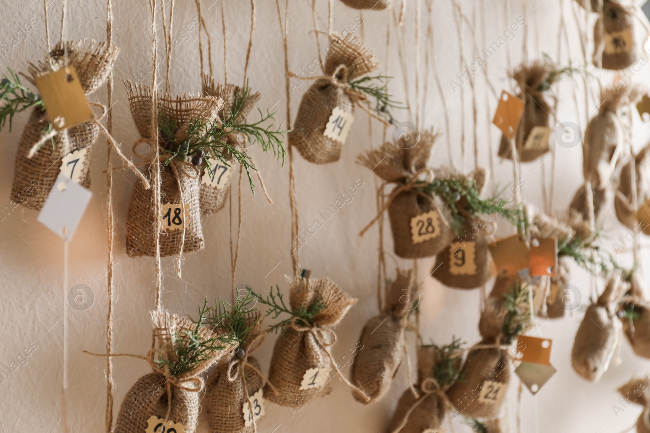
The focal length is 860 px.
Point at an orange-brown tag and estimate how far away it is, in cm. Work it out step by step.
Pixel: (63, 98)
Endpoints: (50, 72), (76, 124)
Size in the image = sqrt((76 - 50)^2 + (124 - 72)^2) = 58 px
Real size ≈ 4.6 cm
Distance from the camera = focal length * real size / size in the image = 860 * 4.6 / 58 = 68.2 cm
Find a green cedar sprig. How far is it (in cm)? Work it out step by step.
Pixel: (217, 139)
Endpoints: (164, 137), (284, 134)
Size in the image = sqrt((284 - 164)^2 + (137 - 134)^2) = 120 px
Real size ≈ 11.2 cm
Distance from the camera = focal length * real size / size in the image = 860 * 11.2 / 120 = 80.3 cm
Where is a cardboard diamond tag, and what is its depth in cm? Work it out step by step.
Pixel: (64, 207)
Endpoints: (56, 233), (73, 182)
Size in the image = sqrt((73 - 56)^2 + (233 - 182)^2) = 54 px
Real size ≈ 4.2 cm
Distance from the camera = focal length * real size / size in the image = 860 * 4.2 / 54 = 66.9 cm
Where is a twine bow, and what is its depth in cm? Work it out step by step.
Pixel: (108, 139)
Endpoints: (44, 135), (148, 180)
Size in the image = sqrt((148 - 44)^2 + (180 - 135)^2) = 113 px
Real size ≈ 9.6 cm
Distance from the camera = focal length * real size / size in the image = 860 * 9.6 / 113 = 73.1 cm
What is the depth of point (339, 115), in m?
0.89
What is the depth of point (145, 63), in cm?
85.9
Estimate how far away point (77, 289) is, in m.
0.81
